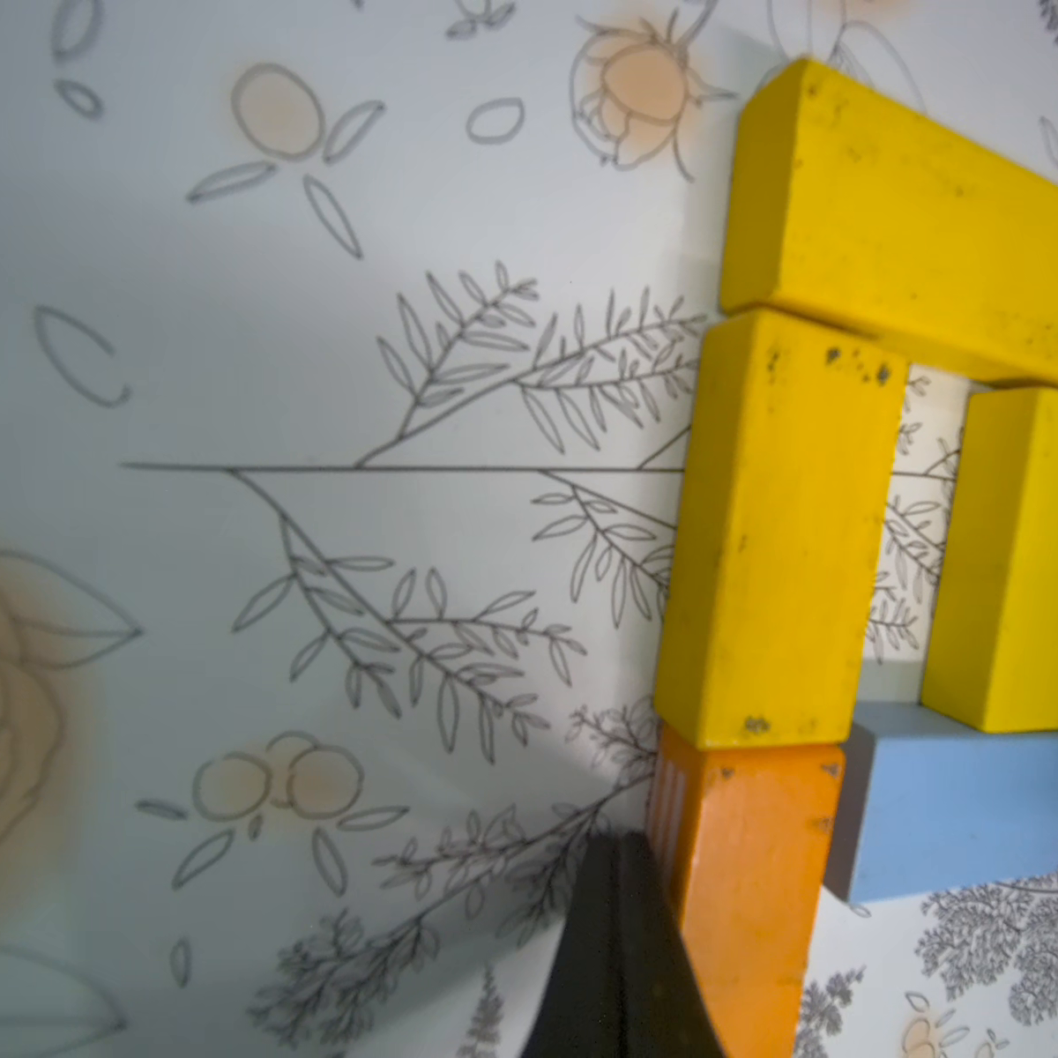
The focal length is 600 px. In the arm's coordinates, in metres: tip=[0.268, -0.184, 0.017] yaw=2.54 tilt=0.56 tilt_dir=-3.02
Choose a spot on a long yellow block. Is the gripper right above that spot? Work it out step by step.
Long yellow block: pixel (1044, 460)
Spot straight below the gripper: (603, 855)
Error right in the picture: about 0.079 m
Error up in the picture: about 0.059 m
Picture right, in the arm's axes = (cos(yaw), sin(yaw)) = (cos(2.54), sin(2.54)) = (-0.824, 0.566)
Picture up, in the arm's axes = (-sin(yaw), cos(yaw)) = (-0.566, -0.824)
Move = error right * picture right + error up * picture up = 0.079 * (-0.824, 0.566) + 0.059 * (-0.566, -0.824) = (-0.098, -0.004) m
Goal = tip + move = (0.268, -0.184) + (-0.098, -0.004) = (0.170, -0.188) m
Length of the move = sqrt((-0.098)^2 + (-0.004)^2) = 0.098 m
Lined up (within 0.02 m)? 0.098 >= 0.02, so no
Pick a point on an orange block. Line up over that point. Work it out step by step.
Orange block: pixel (738, 806)
Spot straight below the gripper: (603, 855)
Error right in the picture: about 0.015 m
Error up in the picture: about 0.012 m
Picture right, in the arm's axes = (cos(yaw), sin(yaw)) = (cos(2.54), sin(2.54)) = (-0.824, 0.566)
Picture up, in the arm's axes = (-sin(yaw), cos(yaw)) = (-0.566, -0.824)
Move = error right * picture right + error up * picture up = 0.015 * (-0.824, 0.566) + 0.012 * (-0.566, -0.824) = (-0.019, -0.001) m
Goal = tip + move = (0.268, -0.184) + (-0.019, -0.001) = (0.249, -0.185) m
Length of the move = sqrt((-0.019)^2 + (-0.001)^2) = 0.019 m
Already lined up (within 0.02 m)? 0.019 < 0.02, so yes
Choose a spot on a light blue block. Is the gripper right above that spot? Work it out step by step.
Light blue block: pixel (956, 799)
Spot straight below the gripper: (603, 855)
Error right in the picture: about 0.062 m
Error up in the picture: about 0.003 m
Picture right, in the arm's axes = (cos(yaw), sin(yaw)) = (cos(2.54), sin(2.54)) = (-0.824, 0.566)
Picture up, in the arm's axes = (-sin(yaw), cos(yaw)) = (-0.566, -0.824)
Move = error right * picture right + error up * picture up = 0.062 * (-0.824, 0.566) + 0.003 * (-0.566, -0.824) = (-0.053, 0.033) m
Goal = tip + move = (0.268, -0.184) + (-0.053, 0.033) = (0.215, -0.151) m
Length of the move = sqrt((-0.053)^2 + 0.033^2) = 0.062 m
Lined up (within 0.02 m)? 0.062 >= 0.02, so no
